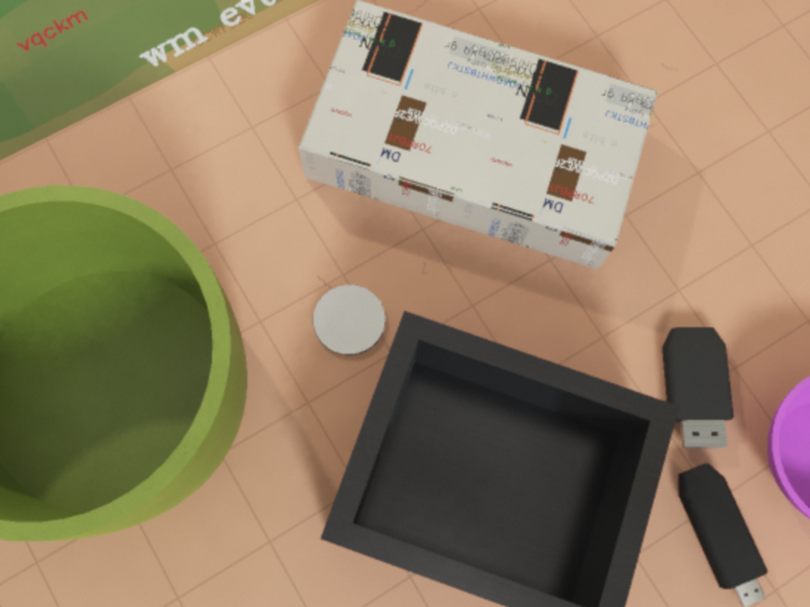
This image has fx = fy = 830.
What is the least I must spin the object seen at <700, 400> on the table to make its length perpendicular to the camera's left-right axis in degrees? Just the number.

5

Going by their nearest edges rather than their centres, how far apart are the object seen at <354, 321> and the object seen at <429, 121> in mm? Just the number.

32

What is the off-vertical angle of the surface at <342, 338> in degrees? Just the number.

90

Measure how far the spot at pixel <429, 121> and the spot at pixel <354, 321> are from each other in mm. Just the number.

71

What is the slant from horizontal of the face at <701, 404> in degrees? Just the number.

0

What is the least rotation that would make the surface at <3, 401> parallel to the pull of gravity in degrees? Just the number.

90

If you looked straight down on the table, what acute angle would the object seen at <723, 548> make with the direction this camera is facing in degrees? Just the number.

26

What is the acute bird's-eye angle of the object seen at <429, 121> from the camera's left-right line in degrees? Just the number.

18

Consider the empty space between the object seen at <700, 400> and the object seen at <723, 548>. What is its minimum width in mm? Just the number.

5

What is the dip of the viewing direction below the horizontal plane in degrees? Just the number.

74

